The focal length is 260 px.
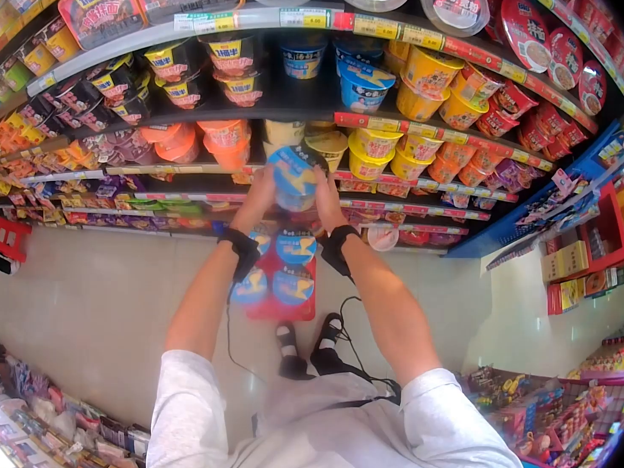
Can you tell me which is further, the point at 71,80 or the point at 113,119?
the point at 113,119

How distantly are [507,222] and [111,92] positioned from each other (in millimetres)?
1733

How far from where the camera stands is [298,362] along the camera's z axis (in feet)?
4.117

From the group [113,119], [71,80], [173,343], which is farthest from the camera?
[113,119]

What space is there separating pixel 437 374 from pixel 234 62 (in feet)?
2.035

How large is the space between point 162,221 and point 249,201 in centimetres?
121.3

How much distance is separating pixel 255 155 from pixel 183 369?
0.740m

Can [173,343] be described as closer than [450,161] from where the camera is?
Yes

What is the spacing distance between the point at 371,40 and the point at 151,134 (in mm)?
700

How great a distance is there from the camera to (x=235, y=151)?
0.719 meters

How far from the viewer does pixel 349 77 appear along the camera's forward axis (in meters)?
0.503

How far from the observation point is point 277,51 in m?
0.543

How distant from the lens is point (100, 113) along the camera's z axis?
518 mm

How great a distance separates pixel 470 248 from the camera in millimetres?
1559

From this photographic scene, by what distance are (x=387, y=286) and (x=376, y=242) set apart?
1108mm

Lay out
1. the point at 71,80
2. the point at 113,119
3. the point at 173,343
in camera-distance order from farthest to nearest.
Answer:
the point at 113,119
the point at 71,80
the point at 173,343

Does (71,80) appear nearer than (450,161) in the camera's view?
Yes

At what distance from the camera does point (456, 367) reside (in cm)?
147.7

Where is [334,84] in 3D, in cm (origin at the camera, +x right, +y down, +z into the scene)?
(7.3, -41.0, 63.4)

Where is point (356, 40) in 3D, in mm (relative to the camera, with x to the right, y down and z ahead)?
(144, -542, 580)

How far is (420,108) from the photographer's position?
548 millimetres

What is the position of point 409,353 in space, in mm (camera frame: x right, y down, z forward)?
(117, 136, 266)

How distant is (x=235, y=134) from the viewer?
2.112 ft
